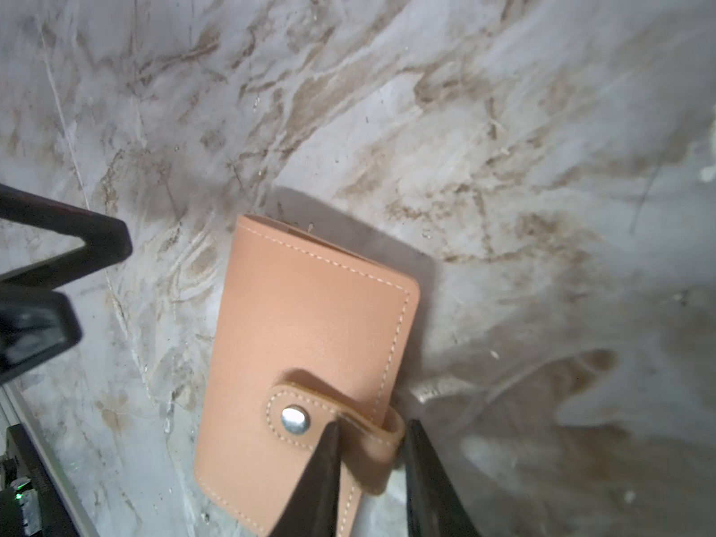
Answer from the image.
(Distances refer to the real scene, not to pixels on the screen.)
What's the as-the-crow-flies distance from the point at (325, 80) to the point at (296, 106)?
15 mm
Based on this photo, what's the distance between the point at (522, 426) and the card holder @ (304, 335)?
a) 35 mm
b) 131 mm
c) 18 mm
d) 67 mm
d
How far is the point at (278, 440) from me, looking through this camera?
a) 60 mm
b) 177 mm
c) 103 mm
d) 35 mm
c
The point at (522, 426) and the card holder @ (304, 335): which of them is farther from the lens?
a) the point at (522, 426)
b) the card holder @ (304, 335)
b
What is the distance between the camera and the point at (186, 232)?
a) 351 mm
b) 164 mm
b
